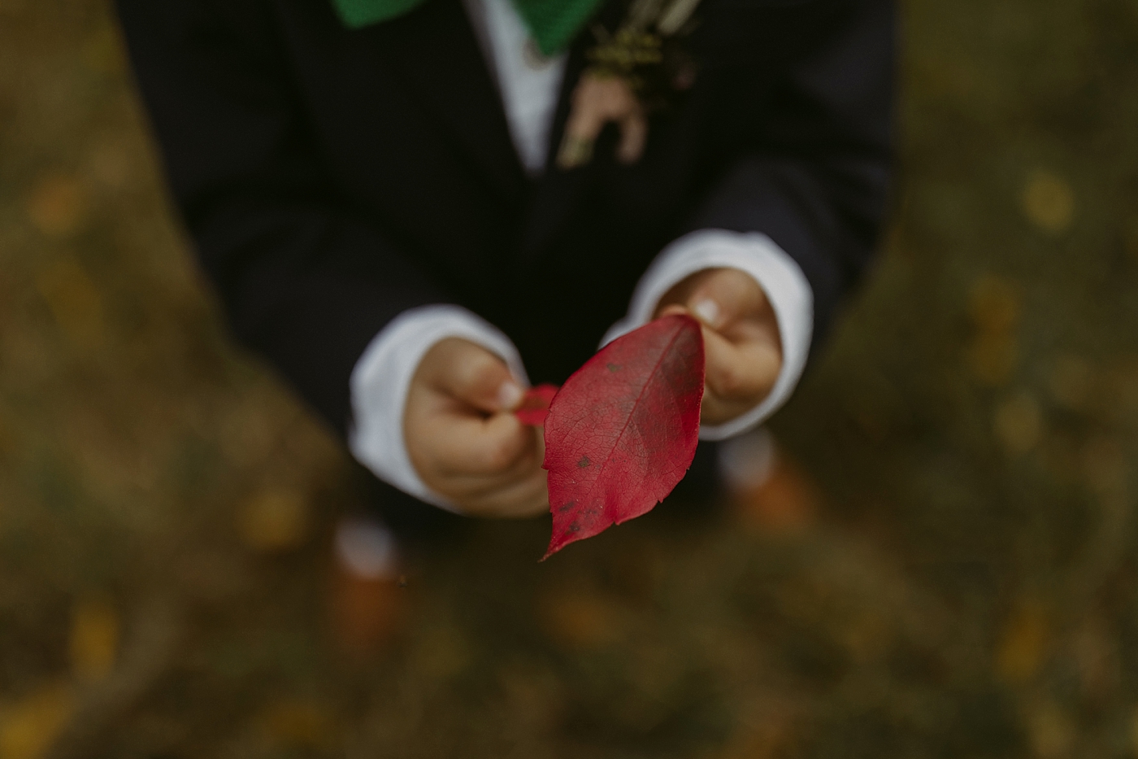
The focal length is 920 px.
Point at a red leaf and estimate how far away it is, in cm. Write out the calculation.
Location: (625, 428)
Edges: (548, 557), (686, 316)
Size in the image = √((686 − 548)² + (557 − 316)²) = 278 px
Physical size ≈ 8.0 cm
Depth = focal length × physical size / size in the image = 920 × 8.0 / 278 = 26.5 cm
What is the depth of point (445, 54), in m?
0.39
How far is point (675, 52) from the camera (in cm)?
36.7
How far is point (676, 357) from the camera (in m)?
0.27
